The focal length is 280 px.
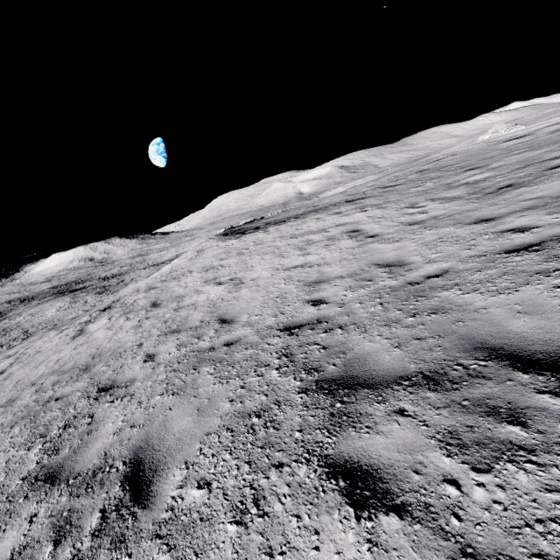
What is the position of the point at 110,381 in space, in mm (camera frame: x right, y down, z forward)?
(-3690, 2221, 6102)

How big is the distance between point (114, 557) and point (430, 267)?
5961 mm

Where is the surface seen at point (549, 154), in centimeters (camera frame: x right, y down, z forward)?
(887, -413, 920)

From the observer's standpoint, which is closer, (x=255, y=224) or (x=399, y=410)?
(x=399, y=410)

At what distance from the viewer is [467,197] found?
29.7 ft

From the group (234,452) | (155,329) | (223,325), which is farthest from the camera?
(155,329)

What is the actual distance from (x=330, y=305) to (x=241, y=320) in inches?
87.7

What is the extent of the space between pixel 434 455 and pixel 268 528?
131 centimetres

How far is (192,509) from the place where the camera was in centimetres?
238

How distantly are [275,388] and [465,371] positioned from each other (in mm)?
2120

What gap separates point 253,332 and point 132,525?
3.59 metres

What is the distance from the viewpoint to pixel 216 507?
2.31 metres

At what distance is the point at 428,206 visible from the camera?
9664mm

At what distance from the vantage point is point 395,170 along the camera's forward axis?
28.6 metres

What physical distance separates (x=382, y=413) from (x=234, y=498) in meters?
1.47

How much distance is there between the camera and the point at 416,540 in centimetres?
163

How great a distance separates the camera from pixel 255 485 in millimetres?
2357

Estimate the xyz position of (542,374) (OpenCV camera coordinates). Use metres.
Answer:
(2.22, 0.80, 2.37)

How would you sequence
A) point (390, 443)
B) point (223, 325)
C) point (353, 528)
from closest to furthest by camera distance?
point (353, 528), point (390, 443), point (223, 325)

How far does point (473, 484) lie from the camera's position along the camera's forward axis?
179cm

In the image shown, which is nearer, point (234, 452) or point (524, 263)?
point (234, 452)

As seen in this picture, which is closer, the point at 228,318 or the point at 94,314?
the point at 228,318

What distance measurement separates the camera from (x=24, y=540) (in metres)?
2.84
